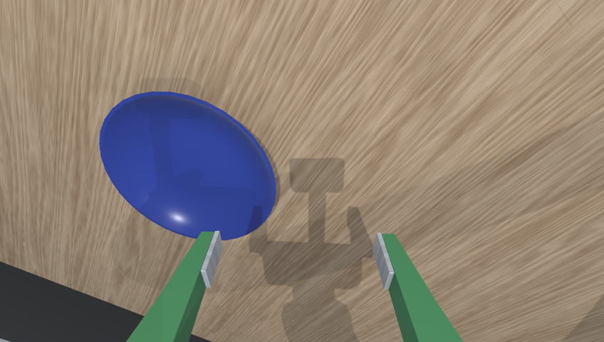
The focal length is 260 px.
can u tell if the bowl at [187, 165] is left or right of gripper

left

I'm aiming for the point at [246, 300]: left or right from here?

left

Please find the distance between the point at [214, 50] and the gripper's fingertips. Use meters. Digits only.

0.163

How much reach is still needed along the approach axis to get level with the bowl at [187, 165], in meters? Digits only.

0.134

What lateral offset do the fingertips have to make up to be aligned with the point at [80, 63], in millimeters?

left: 187

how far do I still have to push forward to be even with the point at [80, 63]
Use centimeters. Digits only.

14.6

